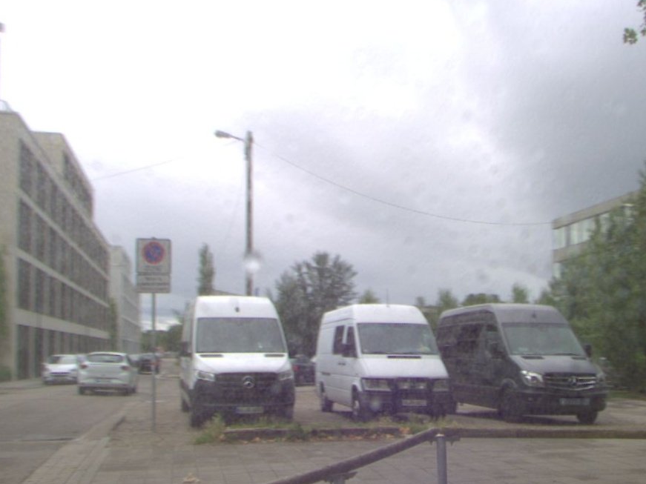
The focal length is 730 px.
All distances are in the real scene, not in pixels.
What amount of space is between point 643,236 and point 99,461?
24.5 meters

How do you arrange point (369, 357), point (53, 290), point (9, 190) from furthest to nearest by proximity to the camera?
point (53, 290)
point (9, 190)
point (369, 357)

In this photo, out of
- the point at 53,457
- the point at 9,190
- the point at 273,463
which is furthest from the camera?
the point at 9,190

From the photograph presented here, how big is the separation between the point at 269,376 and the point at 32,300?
1448 inches

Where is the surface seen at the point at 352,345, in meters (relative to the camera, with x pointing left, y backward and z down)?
(-0.61, -14.92, 2.07)

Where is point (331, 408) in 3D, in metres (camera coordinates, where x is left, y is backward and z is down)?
(-0.23, -17.64, 3.95)

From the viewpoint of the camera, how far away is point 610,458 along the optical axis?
950cm

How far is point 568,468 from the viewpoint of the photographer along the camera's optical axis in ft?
28.2

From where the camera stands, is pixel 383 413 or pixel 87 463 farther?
pixel 383 413

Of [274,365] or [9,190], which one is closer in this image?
[274,365]

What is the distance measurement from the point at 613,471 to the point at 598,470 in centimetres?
17

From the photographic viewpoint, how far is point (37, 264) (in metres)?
47.2

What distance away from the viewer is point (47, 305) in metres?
50.6

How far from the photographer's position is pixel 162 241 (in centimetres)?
1308

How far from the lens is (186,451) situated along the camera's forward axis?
10.2 meters

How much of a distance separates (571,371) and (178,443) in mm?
7721

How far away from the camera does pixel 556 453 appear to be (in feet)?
32.3

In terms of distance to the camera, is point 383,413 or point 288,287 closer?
point 383,413

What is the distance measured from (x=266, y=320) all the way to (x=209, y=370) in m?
2.57

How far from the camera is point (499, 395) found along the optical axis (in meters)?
15.2

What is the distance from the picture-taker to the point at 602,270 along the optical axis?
27953 millimetres

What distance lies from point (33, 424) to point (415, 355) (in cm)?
756

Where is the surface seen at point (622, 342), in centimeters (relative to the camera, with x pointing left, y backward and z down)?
(-1146, -2722, 366)
